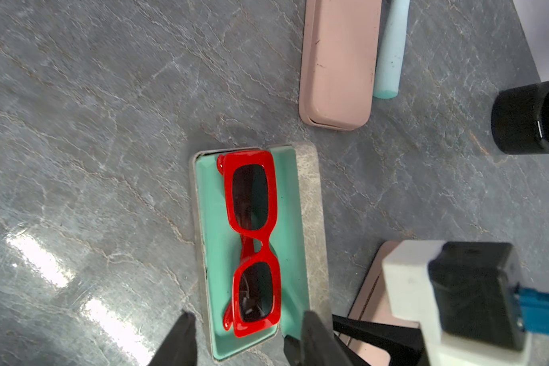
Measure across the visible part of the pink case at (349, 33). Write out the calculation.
True span ≈ 7.2 cm
Opposite edges: (304, 30), (377, 36)
Span in pixels = √((377 − 304)² + (36 − 30)²) = 73 px
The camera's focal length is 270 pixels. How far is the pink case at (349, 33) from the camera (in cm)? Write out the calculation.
Depth = focal length × true span ÷ span in pixels = 270 × 7.2 ÷ 73 = 26.6 cm
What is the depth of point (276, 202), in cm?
19.3
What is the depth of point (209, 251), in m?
0.217
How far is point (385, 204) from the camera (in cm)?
31.2
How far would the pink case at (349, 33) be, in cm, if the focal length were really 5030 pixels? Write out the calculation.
Depth = focal length × true span ÷ span in pixels = 5030 × 7.2 ÷ 73 = 496.1 cm
